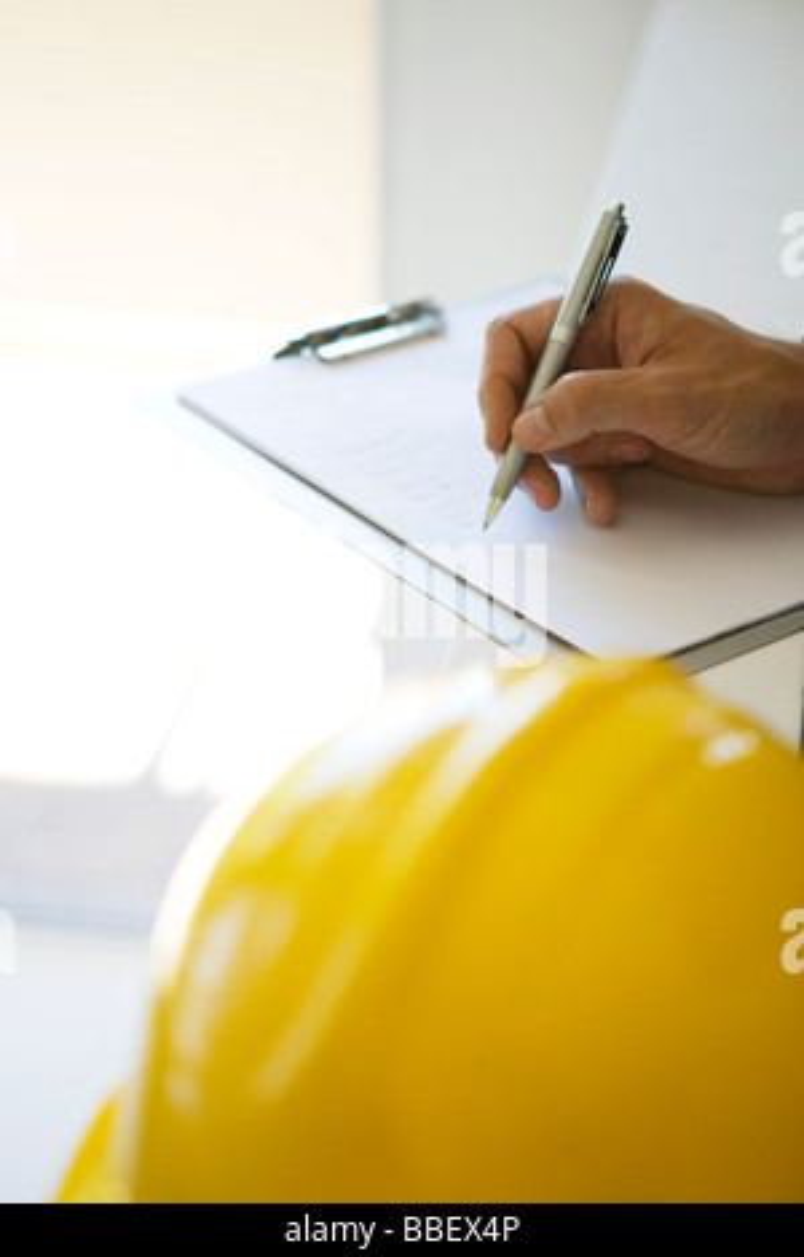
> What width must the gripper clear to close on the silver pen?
0.9 cm.
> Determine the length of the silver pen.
14.2 cm.
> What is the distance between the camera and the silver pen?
88.6 cm.
